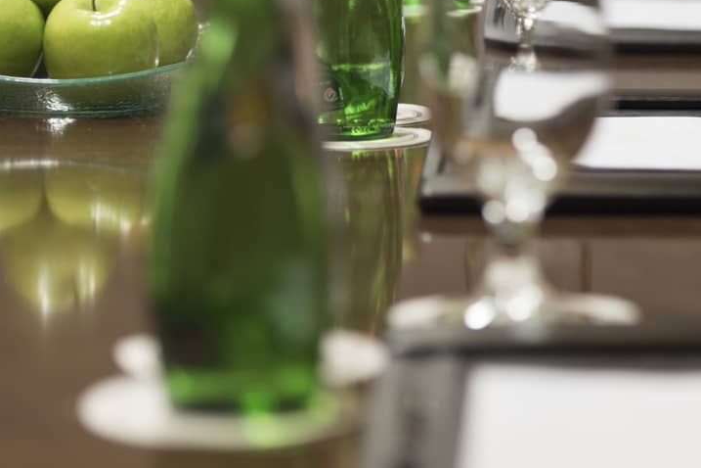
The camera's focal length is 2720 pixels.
real length of the white coaster @ column 229, row 433	12 centimeters
the green glass bottle @ column 239, row 196 distance to camera	104 centimeters
Euclidean distance the white coaster @ column 229, row 433 to the green glass bottle @ column 239, row 196	9 centimeters
the white coaster @ column 229, row 433 camera distance	105 centimeters
